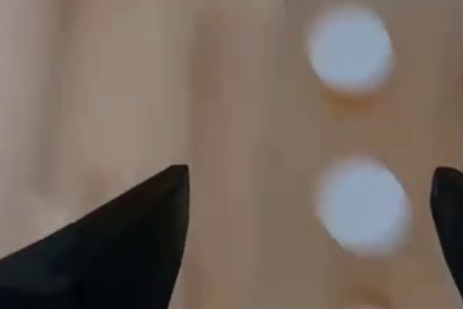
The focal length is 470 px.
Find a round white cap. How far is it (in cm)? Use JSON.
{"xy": [362, 201], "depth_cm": 24.1}
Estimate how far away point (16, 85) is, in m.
0.407
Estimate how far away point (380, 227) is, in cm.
23.7
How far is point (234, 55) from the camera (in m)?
0.385
